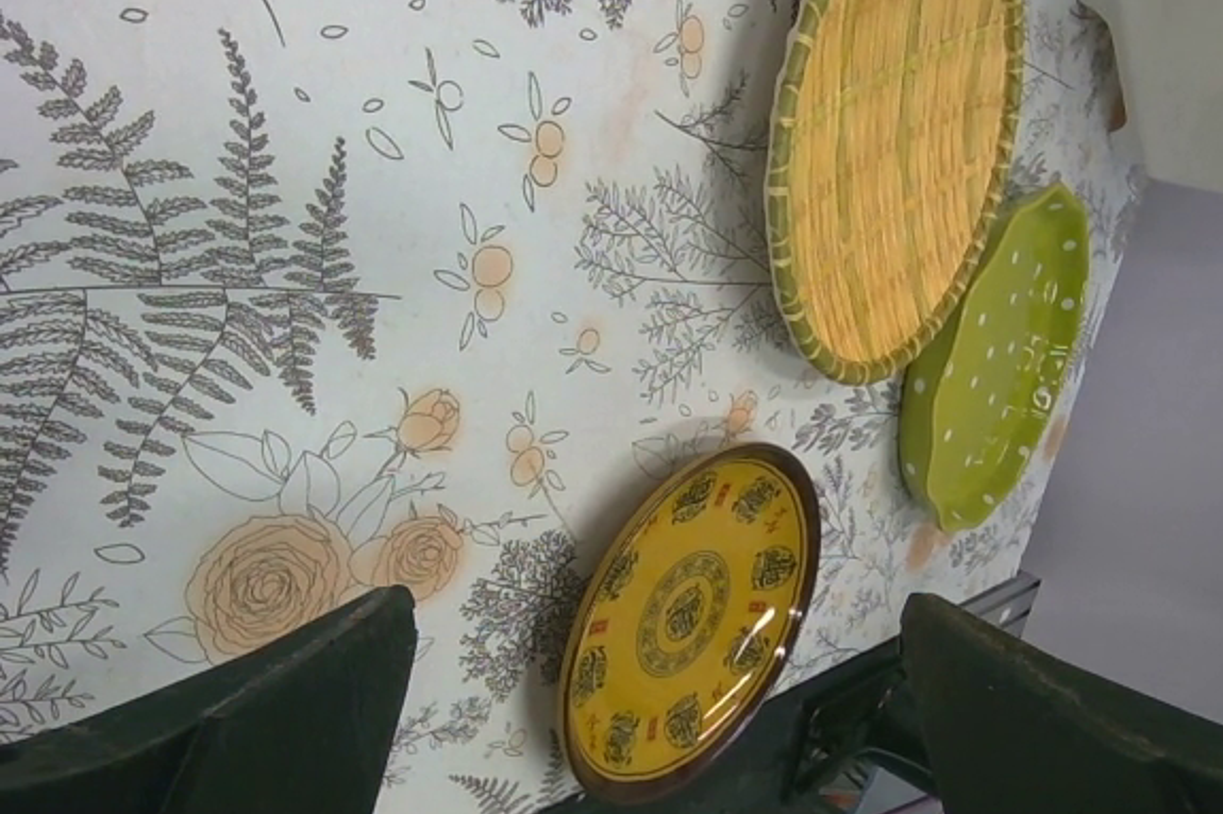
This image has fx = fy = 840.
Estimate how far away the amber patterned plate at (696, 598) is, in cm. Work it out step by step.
Physical span ≈ 14.7 cm
Edges: (601, 795), (775, 447)
Apparent span = sqrt((775 - 601)^2 + (795 - 447)^2) = 389 px
Depth = focal length * physical span / apparent span = 840 * 14.7 / 389 = 31.7 cm
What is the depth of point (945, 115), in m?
0.34
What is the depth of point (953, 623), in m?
0.12
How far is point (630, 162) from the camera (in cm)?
24.0
